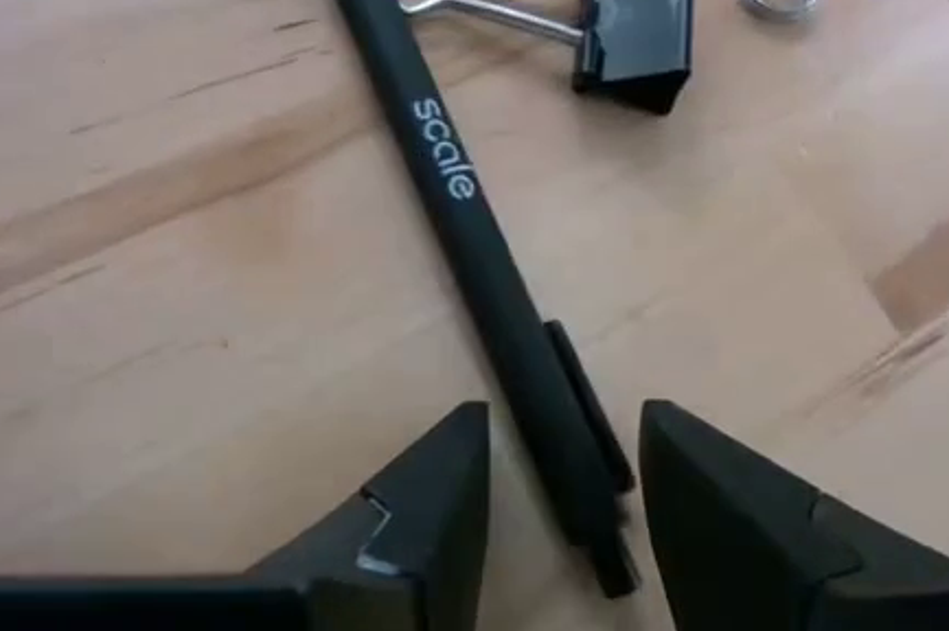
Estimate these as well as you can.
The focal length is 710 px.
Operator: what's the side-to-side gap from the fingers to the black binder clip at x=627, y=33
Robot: right 0.011m
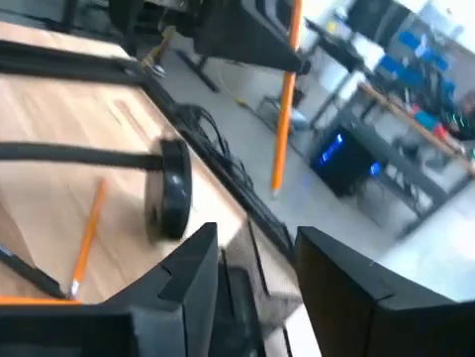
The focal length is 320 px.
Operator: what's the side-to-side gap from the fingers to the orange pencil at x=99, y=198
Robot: left 0.175m
